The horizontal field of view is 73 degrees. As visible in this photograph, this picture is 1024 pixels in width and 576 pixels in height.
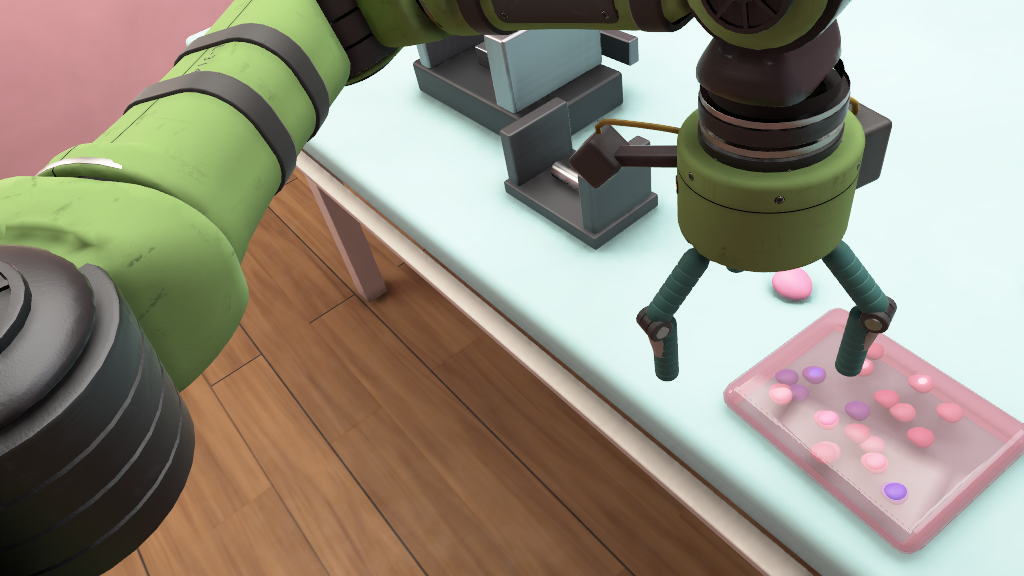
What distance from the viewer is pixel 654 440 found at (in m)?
1.419

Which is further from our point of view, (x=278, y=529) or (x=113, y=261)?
(x=278, y=529)

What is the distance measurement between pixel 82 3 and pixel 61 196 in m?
2.235

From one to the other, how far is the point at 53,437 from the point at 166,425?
51 millimetres

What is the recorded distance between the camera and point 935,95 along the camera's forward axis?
85.5cm

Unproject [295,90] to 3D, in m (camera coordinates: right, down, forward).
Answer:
(-0.107, -0.097, 0.343)

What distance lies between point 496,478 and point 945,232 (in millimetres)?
964

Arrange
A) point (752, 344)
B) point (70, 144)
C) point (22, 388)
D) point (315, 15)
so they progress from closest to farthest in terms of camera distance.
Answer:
point (22, 388), point (315, 15), point (752, 344), point (70, 144)

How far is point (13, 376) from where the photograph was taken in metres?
0.191

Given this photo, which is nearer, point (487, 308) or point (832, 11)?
point (832, 11)

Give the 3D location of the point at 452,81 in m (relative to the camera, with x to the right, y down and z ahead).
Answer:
(-0.083, -0.287, 0.968)

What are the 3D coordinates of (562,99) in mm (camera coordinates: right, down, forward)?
(59, -221, 815)

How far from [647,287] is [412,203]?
326 millimetres

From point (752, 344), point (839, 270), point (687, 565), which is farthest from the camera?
point (687, 565)

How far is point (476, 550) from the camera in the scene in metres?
1.317

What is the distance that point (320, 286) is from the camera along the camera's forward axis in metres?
1.907

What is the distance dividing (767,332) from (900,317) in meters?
0.118

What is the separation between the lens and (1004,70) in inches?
34.16

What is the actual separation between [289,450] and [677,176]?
139.3 centimetres

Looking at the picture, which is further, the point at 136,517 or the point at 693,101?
the point at 693,101

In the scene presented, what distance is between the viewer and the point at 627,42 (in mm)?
897

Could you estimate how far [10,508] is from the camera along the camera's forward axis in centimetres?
19.6

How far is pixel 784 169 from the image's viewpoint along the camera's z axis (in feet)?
0.988
